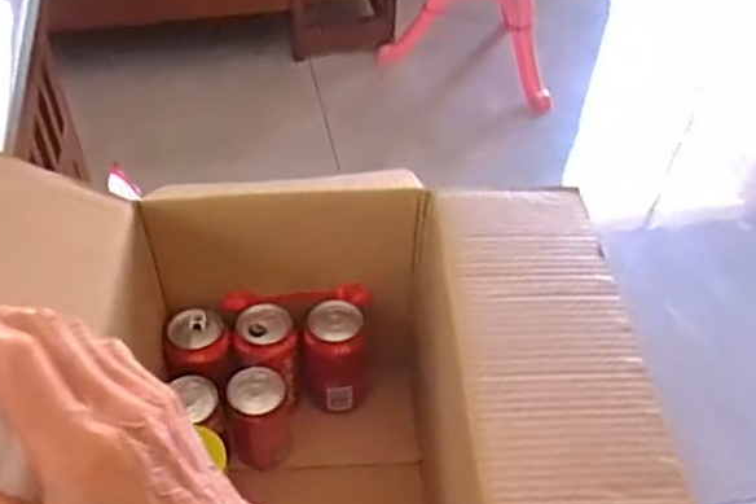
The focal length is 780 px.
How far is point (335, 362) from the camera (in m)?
0.773
